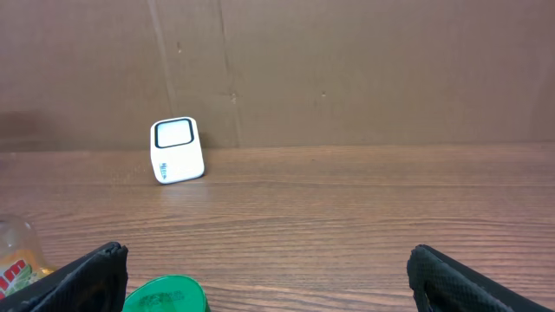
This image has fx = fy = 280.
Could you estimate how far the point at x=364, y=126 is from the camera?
23.4in from the camera.

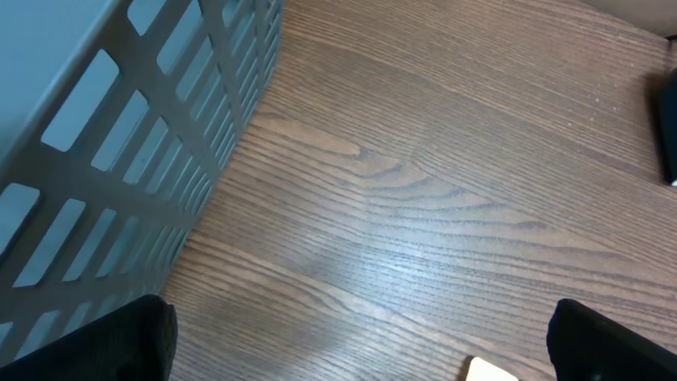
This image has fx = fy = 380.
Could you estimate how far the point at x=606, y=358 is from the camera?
2.8in from the camera.

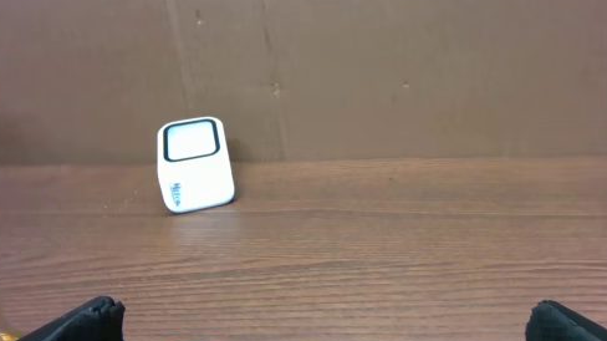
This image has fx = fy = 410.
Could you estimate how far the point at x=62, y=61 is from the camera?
26.6in from the camera.

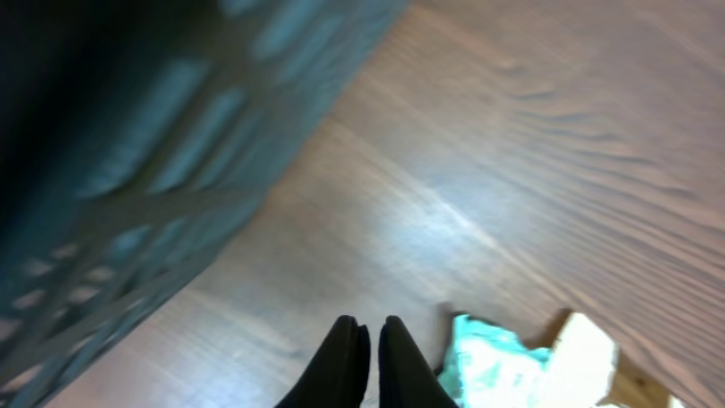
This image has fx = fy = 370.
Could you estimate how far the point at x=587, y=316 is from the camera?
11.6in from the camera.

